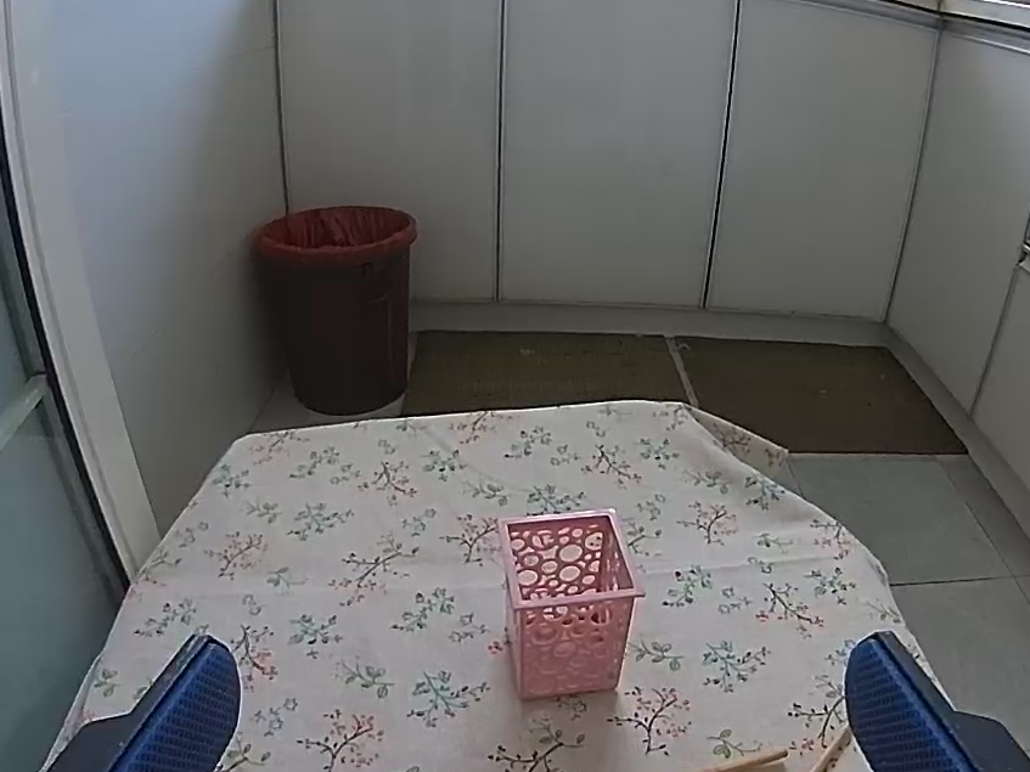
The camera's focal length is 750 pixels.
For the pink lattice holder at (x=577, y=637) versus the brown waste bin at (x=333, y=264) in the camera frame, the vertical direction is down.
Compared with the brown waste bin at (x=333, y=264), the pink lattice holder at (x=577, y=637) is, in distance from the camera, closer.
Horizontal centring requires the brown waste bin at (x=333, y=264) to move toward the right.
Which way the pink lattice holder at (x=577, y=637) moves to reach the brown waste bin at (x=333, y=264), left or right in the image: left.
